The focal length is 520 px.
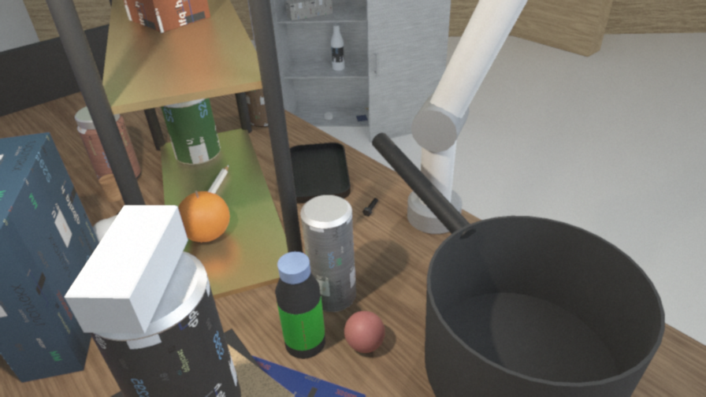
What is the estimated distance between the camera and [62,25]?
1.298 feet

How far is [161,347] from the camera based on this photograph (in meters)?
0.267

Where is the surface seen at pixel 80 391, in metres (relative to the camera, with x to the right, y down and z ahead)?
(-0.277, 0.196, 0.526)

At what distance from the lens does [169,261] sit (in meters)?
0.281

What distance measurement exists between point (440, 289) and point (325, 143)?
0.399m

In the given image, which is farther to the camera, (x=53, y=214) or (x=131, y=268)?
(x=53, y=214)

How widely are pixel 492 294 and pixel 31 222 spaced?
0.486 m

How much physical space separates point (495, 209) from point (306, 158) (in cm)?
139.3

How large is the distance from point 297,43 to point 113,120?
89.83 inches

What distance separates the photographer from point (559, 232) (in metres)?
0.536

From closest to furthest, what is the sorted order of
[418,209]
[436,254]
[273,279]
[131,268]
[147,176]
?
[131,268]
[436,254]
[273,279]
[418,209]
[147,176]

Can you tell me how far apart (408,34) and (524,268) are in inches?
73.37

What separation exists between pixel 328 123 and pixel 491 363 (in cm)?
235.4

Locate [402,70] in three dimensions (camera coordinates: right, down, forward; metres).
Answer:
(0.224, -0.582, 2.355)

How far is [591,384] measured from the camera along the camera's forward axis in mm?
384

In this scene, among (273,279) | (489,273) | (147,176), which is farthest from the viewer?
(147,176)

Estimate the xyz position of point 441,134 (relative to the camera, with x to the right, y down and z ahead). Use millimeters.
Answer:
(103, -75, 604)

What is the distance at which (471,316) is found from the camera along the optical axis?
578mm

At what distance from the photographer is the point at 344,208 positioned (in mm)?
532

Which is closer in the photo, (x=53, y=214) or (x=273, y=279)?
(x=53, y=214)

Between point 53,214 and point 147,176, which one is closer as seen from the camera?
point 53,214

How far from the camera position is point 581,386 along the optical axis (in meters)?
0.383

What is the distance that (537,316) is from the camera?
575 millimetres
